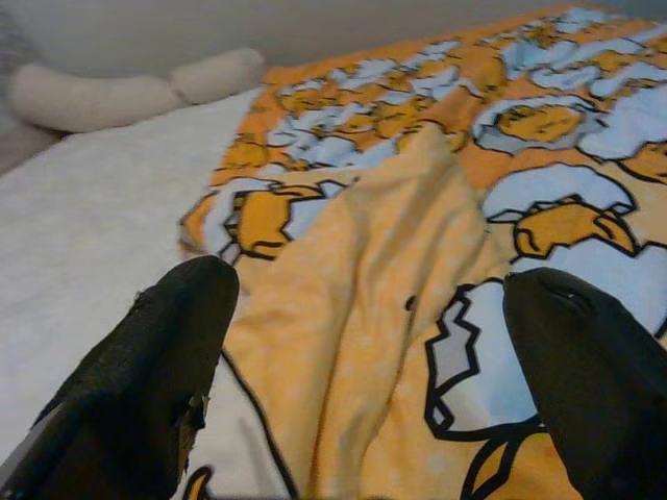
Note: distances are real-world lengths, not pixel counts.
[request] How much is the distance from point <648, 42> to point <473, 209>? Tell me briefly.
[reply] roughly 634 mm
[request] How much is the distance from point <295, 76> to point <593, 322>? Tell me briefly.
[reply] roughly 1200 mm
[request] How much is the distance from point <338, 480> to point <611, 210>? Tell me briefly.
[reply] roughly 333 mm
[request] How much distance separates the camera from point <618, 319>? Tell me briefly.
[reply] It's 72 mm away.
[request] From where this photo was taken, how far away is point <593, 322>? Tell me briefly.
[reply] It's 72 mm away.
[request] Of point <295, 76> and point <611, 210>, which has the smaller depth? Tell me briefly.
[reply] Should be point <611, 210>.
